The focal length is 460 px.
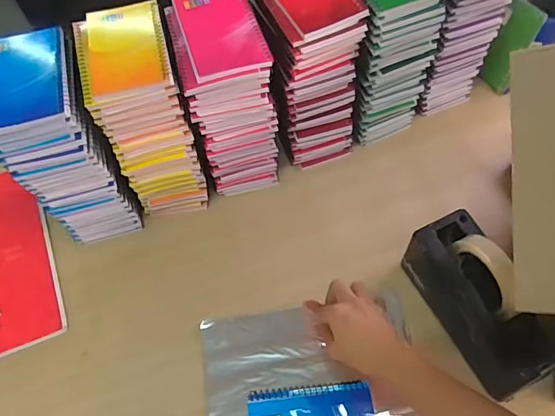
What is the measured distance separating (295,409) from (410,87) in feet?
1.495

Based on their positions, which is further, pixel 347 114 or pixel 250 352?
pixel 347 114

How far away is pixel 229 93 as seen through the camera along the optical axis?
520mm

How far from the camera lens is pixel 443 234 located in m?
0.566

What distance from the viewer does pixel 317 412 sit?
470 millimetres

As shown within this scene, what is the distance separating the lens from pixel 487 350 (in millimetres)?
494

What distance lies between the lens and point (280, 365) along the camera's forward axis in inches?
22.19

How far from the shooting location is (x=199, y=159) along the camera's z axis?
60.0cm

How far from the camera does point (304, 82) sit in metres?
0.574

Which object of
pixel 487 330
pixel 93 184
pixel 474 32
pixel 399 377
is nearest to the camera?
pixel 399 377

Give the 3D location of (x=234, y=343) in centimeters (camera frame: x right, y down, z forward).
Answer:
(-5.4, 17.5, 58.3)

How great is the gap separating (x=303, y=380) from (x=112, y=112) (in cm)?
37.4

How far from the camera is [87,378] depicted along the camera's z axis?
58.6 cm

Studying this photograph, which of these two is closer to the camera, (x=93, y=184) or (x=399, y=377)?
(x=399, y=377)

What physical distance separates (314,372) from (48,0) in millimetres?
2005

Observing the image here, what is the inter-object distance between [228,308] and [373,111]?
34.3cm

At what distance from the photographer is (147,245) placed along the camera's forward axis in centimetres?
65.6

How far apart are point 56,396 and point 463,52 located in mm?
717

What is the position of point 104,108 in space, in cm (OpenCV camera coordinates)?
(-17.9, -10.3, 49.0)

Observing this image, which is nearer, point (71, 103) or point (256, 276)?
point (71, 103)

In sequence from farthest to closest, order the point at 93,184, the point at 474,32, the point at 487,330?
the point at 474,32 > the point at 93,184 > the point at 487,330

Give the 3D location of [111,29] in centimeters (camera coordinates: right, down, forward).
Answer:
(-18.1, -19.4, 52.3)

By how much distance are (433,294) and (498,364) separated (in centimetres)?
10.4
